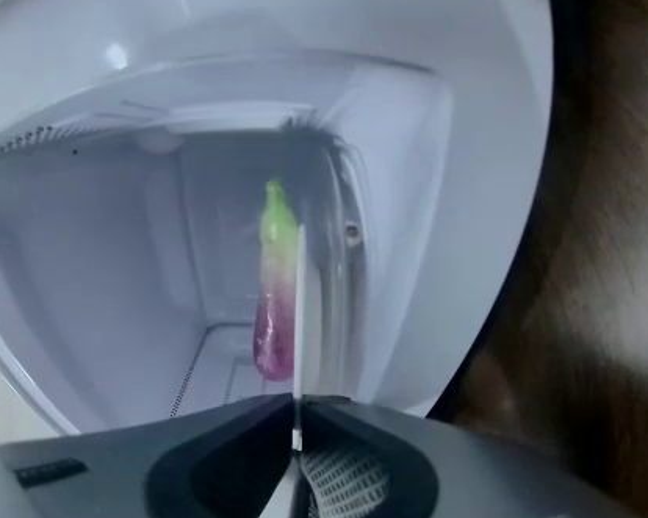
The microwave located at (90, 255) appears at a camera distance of 118 millimeters.
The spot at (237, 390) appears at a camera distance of 272 millimeters.
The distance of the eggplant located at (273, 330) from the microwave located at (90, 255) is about 140 millimeters.
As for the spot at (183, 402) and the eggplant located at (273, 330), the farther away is the spot at (183, 402).
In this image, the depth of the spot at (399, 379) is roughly 76 millimeters.
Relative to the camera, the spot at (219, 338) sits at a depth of 329 millimeters.
